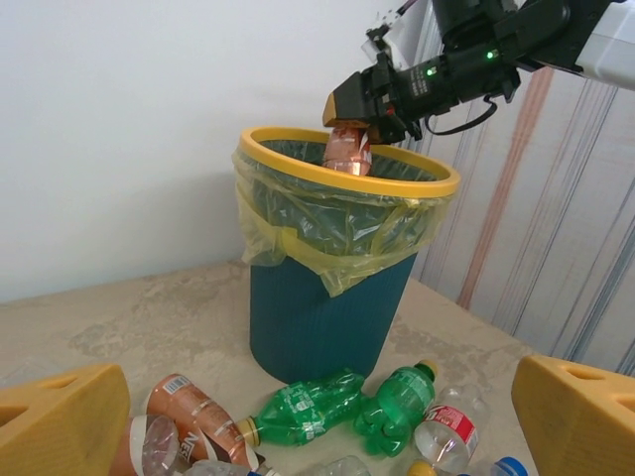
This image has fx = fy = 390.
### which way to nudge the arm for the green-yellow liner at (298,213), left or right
left

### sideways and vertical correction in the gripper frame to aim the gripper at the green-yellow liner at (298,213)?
left 0.7 inches / down 3.2 inches

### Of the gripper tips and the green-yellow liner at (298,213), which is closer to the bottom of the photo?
the gripper tips

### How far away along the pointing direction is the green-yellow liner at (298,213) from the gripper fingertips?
~11.6 inches

